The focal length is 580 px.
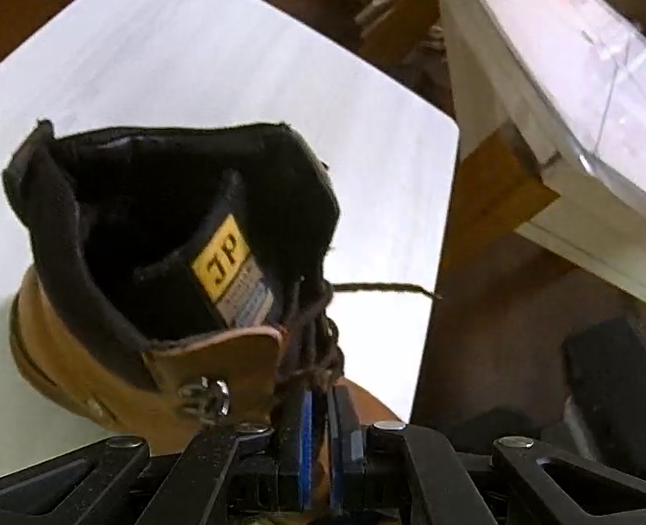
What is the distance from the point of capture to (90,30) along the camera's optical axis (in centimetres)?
45.1

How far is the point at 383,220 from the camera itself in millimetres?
511

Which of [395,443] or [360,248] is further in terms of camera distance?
[360,248]

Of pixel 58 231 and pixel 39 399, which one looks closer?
pixel 58 231

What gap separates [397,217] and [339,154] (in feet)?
0.254

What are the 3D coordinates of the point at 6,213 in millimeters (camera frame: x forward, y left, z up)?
(347, 210, 31)

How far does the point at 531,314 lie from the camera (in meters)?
1.651

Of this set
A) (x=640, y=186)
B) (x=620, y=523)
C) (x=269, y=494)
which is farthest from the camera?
(x=640, y=186)

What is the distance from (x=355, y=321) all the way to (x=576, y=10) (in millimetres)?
812

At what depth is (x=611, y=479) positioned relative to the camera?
0.074 m

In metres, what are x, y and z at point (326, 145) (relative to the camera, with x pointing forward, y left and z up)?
(0.522, -0.003, 0.106)

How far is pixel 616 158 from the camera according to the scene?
646 millimetres

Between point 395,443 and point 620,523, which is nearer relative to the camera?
point 620,523

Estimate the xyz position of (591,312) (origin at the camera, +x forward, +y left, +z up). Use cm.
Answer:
(179.6, -89.2, -17.0)

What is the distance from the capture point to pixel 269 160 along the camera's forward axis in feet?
0.755

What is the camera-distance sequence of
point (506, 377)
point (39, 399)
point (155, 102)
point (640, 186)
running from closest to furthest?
point (39, 399) < point (155, 102) < point (640, 186) < point (506, 377)

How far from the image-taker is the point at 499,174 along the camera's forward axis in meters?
0.694

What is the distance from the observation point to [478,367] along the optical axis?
1448 mm

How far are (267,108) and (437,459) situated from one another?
0.462 meters

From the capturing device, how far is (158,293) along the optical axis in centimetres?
19.9

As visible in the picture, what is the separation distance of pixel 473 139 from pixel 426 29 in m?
0.560

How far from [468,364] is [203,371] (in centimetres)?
136.1

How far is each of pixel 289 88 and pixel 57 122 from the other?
226 mm
